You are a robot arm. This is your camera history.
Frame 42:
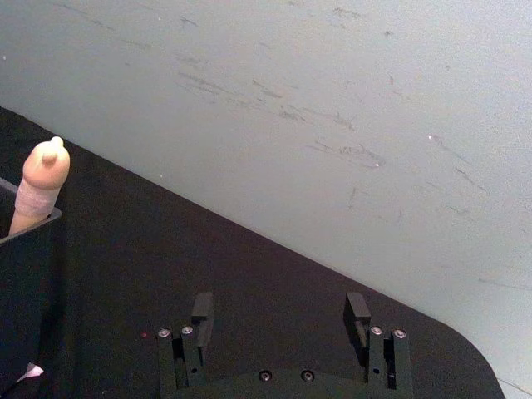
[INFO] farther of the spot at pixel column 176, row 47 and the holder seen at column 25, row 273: the spot at pixel column 176, row 47
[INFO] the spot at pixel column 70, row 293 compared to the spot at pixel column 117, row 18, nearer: the spot at pixel column 70, row 293
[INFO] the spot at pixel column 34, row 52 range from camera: 18 inches
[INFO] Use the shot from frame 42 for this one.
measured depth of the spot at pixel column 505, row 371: 17 inches
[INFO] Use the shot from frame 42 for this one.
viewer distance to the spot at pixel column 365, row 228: 16 inches
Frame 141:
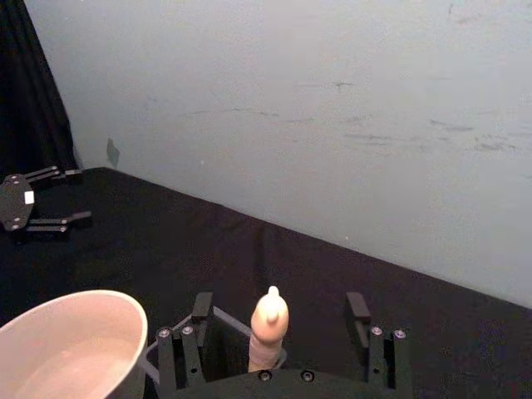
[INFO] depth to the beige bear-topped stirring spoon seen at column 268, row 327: 6 inches
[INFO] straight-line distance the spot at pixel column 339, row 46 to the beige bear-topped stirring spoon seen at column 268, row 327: 13 inches
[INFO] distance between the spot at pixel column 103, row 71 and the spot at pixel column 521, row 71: 28 inches
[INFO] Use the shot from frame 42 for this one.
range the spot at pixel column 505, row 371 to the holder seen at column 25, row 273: 22 inches
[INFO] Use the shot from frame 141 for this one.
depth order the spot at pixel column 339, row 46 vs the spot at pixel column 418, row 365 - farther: the spot at pixel column 339, row 46
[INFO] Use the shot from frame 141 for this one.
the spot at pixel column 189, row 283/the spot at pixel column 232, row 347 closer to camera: the spot at pixel column 232, row 347
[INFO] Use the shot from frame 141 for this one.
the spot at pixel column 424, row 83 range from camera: 13 inches
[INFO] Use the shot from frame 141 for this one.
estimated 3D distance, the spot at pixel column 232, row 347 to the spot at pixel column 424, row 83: 12 inches
